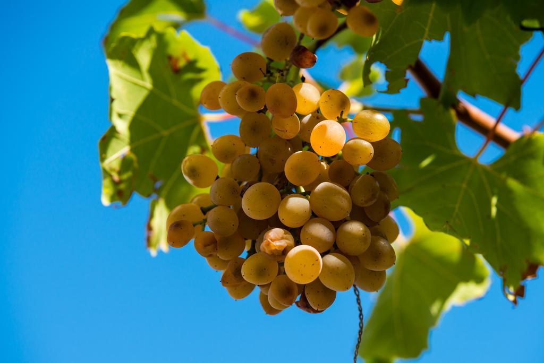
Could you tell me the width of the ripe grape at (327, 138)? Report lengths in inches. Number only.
0.6

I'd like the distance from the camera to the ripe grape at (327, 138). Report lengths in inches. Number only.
12.0

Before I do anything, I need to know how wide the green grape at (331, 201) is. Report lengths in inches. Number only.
0.7

